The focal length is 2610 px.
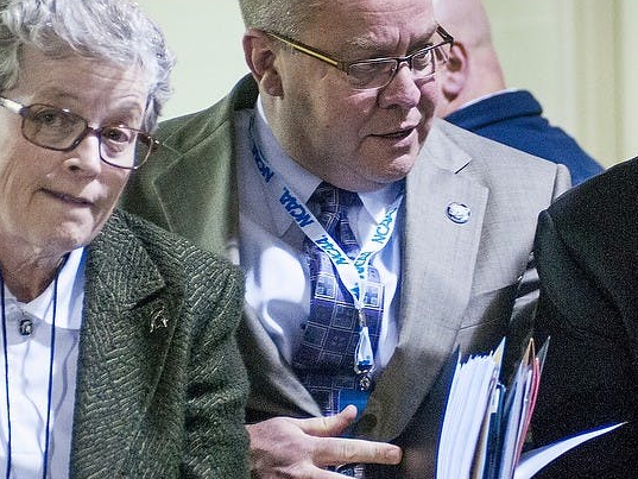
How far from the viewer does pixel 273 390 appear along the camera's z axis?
409 centimetres

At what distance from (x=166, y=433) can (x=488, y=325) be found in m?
0.88

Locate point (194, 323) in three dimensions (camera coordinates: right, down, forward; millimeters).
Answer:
(-173, 117, 3623)

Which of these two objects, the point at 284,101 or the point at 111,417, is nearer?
the point at 111,417

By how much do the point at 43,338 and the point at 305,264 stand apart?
2.66 feet

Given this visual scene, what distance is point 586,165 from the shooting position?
636 cm

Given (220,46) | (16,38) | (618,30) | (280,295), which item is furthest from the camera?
(220,46)

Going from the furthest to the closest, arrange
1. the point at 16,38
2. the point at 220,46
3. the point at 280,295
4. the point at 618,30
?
1. the point at 220,46
2. the point at 618,30
3. the point at 280,295
4. the point at 16,38

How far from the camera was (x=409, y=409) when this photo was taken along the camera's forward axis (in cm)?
412

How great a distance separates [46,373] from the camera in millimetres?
3521

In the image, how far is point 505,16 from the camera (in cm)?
824

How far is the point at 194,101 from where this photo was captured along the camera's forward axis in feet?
31.7

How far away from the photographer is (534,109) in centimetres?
679

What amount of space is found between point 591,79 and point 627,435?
4.10 m

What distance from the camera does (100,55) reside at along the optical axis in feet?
11.2

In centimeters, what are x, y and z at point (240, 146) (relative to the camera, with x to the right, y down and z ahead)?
(-14, -16, 456)

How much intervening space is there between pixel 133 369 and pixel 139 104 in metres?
0.36

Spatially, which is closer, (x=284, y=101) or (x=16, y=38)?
(x=16, y=38)

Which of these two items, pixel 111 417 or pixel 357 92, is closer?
pixel 111 417

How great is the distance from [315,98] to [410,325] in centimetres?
44

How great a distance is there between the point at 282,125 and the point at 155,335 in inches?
36.8

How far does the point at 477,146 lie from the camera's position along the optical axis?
475 cm

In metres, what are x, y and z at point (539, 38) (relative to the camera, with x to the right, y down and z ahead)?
(0.68, -0.62, 7.97)
